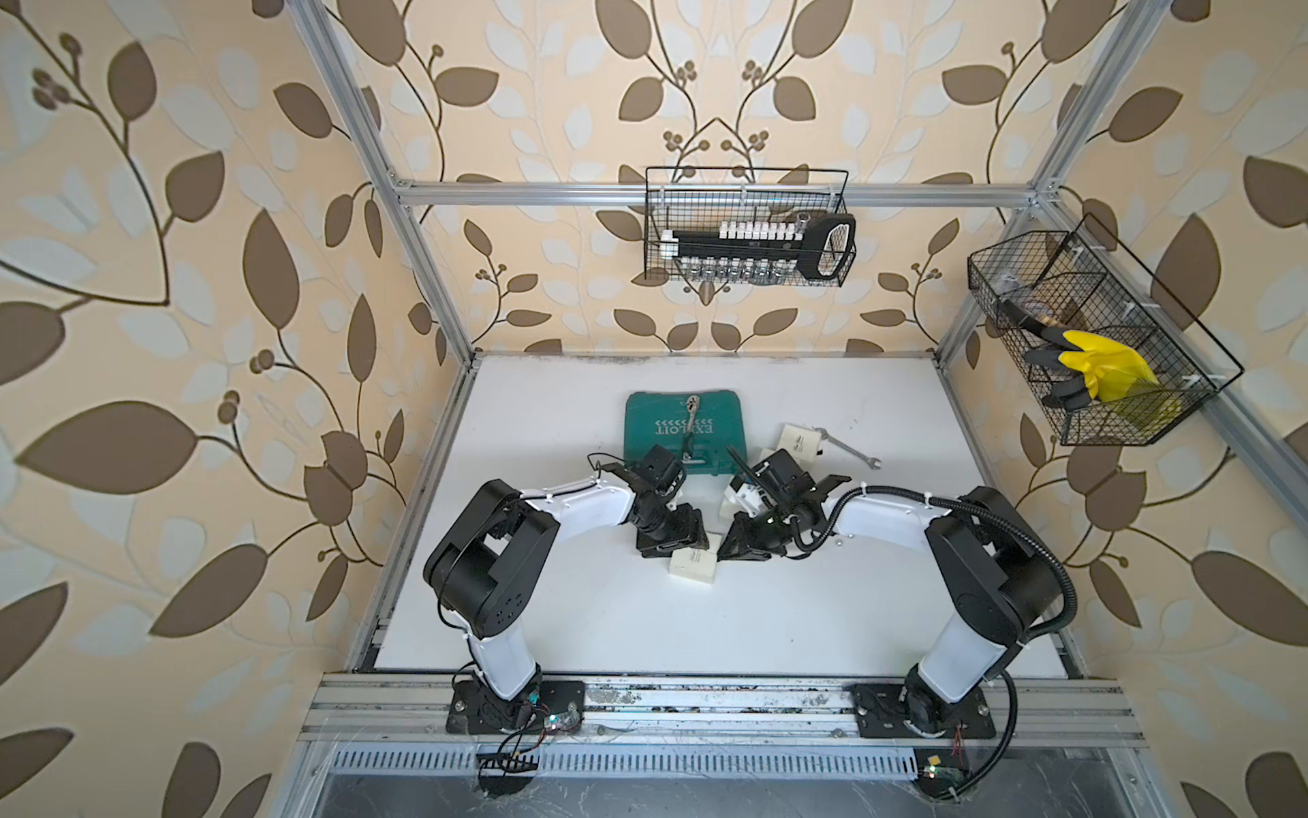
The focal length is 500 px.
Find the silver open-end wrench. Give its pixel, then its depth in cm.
(874, 462), 103.2 cm
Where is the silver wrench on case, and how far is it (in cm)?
(692, 403), 104.8 cm
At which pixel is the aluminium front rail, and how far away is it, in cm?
(341, 712), 75.9 cm
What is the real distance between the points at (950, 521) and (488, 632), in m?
0.460
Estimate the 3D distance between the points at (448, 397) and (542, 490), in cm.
78.0
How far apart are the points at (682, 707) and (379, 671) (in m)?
0.487
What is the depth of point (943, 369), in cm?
126.2
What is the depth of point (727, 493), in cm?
89.3
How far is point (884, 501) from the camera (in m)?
0.594
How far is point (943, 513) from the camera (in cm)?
51.6
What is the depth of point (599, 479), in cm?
65.4
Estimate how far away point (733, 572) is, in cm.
85.7
